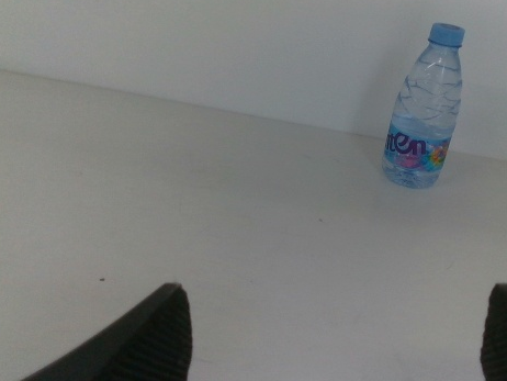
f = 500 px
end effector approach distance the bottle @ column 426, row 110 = 39.3 centimeters
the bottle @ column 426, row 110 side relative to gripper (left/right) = Right
